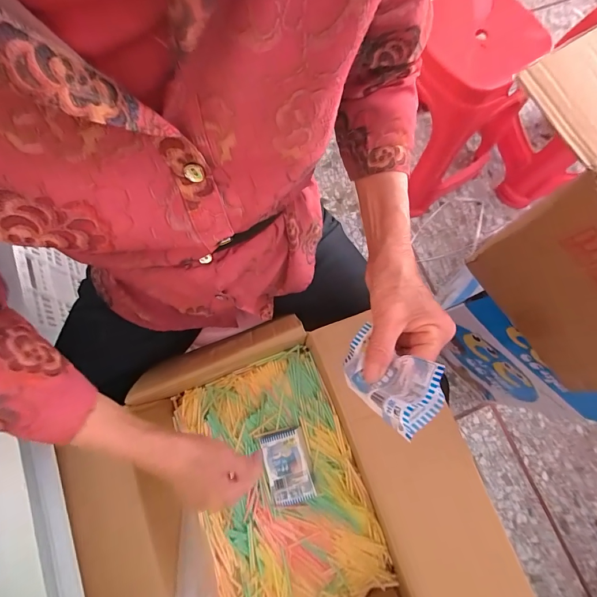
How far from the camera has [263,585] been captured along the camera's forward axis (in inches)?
21.22

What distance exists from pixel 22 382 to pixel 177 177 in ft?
0.705

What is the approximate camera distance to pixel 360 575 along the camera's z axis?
1.735 feet

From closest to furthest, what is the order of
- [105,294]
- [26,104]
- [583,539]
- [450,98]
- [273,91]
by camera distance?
[26,104]
[273,91]
[105,294]
[450,98]
[583,539]

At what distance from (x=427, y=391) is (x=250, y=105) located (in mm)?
227

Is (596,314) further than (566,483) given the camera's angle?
No

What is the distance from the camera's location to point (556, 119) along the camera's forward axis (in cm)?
32.9

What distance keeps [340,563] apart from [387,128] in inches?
23.80

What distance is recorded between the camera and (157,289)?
1.206 feet

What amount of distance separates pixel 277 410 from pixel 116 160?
18.86 inches

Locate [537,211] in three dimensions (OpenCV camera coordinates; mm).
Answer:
(295, -107, 410)

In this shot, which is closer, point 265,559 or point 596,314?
point 596,314

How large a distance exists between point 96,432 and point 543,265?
1.743ft

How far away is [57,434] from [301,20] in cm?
35.7

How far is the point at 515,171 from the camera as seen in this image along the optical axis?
1.052m

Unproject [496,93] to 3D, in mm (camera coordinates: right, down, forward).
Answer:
(438, -455, 724)

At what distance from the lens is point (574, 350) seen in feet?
1.490

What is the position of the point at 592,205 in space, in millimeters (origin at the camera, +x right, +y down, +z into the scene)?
(300, -96, 339)

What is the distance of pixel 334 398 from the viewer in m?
0.585

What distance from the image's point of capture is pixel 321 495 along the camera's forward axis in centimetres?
56.1

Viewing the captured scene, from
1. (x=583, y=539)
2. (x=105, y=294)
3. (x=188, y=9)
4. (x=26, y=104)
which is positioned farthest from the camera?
(x=583, y=539)

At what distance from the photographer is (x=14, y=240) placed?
0.226m

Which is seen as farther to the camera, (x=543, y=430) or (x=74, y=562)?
(x=543, y=430)
